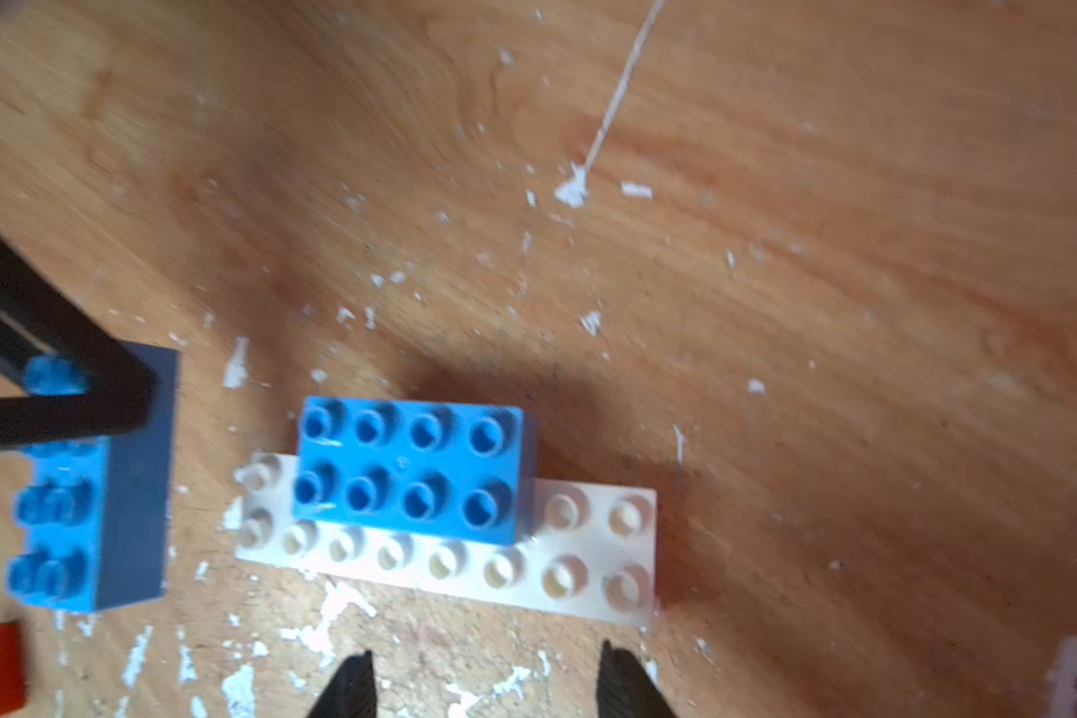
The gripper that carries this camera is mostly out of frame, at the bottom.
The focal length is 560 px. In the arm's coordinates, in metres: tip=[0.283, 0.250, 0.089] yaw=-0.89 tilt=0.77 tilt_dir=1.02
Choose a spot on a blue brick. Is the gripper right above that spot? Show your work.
Blue brick: pixel (400, 464)
Spot straight below the gripper: (572, 615)
Gap right in the image ≈ -0.038 m
Gap up in the image ≈ 0.039 m
Image right, in the arm's axes = (cos(yaw), sin(yaw)) = (cos(-0.89), sin(-0.89)) = (0.629, -0.777)
Image up, in the arm's axes = (-sin(yaw), cos(yaw)) = (0.777, 0.629)
Move = gap right × image right + gap up × image up = -0.038 × (0.629, -0.777) + 0.039 × (0.777, 0.629) = (0.006, 0.054) m
Target = tip + move = (0.283, 0.250) + (0.006, 0.054) = (0.289, 0.304) m
Length of the move = √(0.006² + 0.054²) = 0.054 m
Lined up (within 0.02 m)? 0.054 ≥ 0.02, so no
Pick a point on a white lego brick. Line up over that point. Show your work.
White lego brick: pixel (578, 569)
Spot straight below the gripper: (572, 615)
Gap right in the image ≈ 0.006 m
Gap up in the image ≈ 0.014 m
Image right, in the arm's axes = (cos(yaw), sin(yaw)) = (cos(-0.89), sin(-0.89)) = (0.629, -0.777)
Image up, in the arm's axes = (-sin(yaw), cos(yaw)) = (0.777, 0.629)
Move = gap right × image right + gap up × image up = 0.006 × (0.629, -0.777) + 0.014 × (0.777, 0.629) = (0.015, 0.004) m
Target = tip + move = (0.283, 0.250) + (0.015, 0.004) = (0.298, 0.254) m
Length of the move = √(0.015² + 0.004²) = 0.016 m
Lined up to begin with (within 0.02 m)? 0.016 < 0.02, so yes
